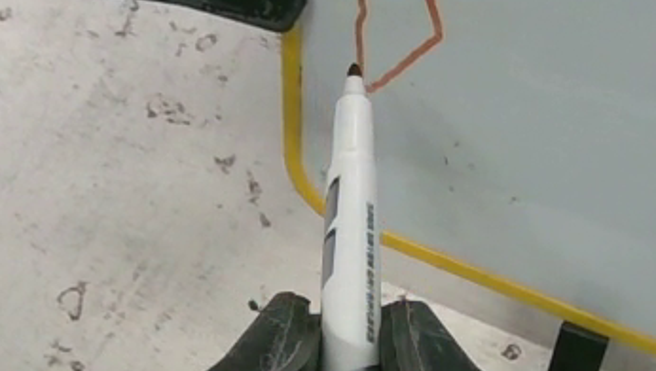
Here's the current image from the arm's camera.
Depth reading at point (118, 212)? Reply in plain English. Looks like 12.1 in.
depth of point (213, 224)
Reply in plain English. The camera is 11.6 in from point (213, 224).
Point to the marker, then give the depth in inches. (347, 233), 5.7 in
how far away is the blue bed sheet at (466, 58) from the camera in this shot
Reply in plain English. The camera can't see the blue bed sheet from here.
